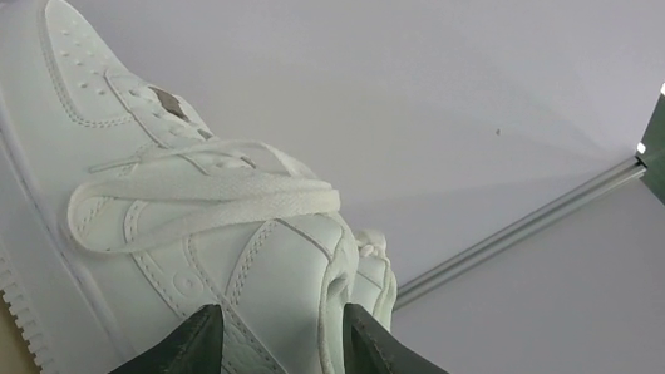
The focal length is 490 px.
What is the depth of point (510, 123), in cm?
59.0
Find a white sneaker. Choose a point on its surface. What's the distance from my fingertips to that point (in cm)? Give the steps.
Where the fingertips would meet: at (280, 315), depth: about 14.9 cm
White sneaker: at (116, 219), depth: about 16.8 cm
Forward = object depth - fingertip depth = 16.8 - 14.9 = 1.9 cm
Right of the fingertips: about -5.6 cm
Down from the fingertips: about -3.0 cm
Straight-line distance = sqrt(forward^2 + right^2 + down^2) = sqrt(1.9^2 + (-5.6)^2 + (-3.0)^2) = 6.6 cm
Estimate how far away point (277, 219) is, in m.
0.172
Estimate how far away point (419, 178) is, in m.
0.624
